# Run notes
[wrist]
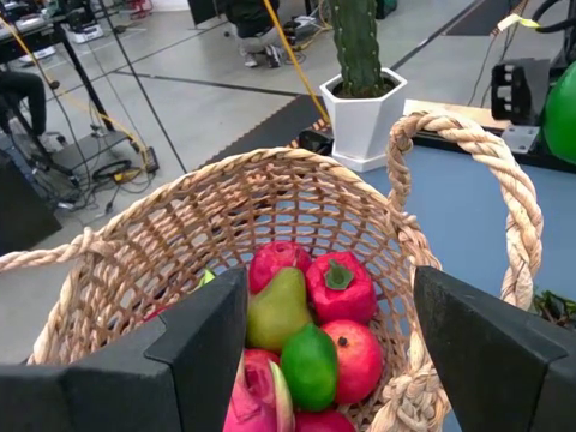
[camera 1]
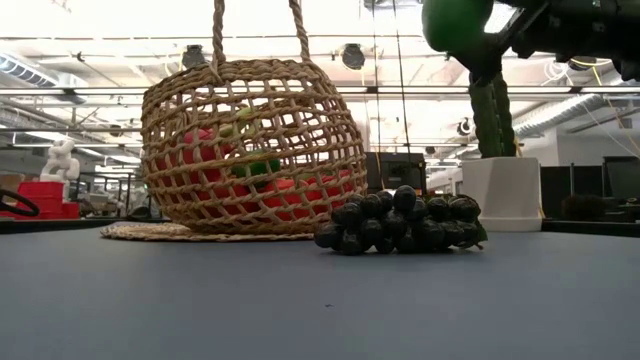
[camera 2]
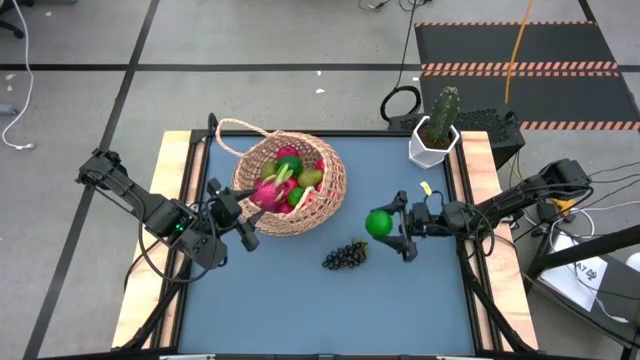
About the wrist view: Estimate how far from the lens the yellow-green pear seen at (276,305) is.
15.2 in
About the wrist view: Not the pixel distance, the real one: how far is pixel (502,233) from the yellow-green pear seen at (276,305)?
13.2 in
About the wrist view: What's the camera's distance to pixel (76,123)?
129.5 in
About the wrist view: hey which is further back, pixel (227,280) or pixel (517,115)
pixel (517,115)
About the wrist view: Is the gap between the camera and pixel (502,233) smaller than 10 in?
nope
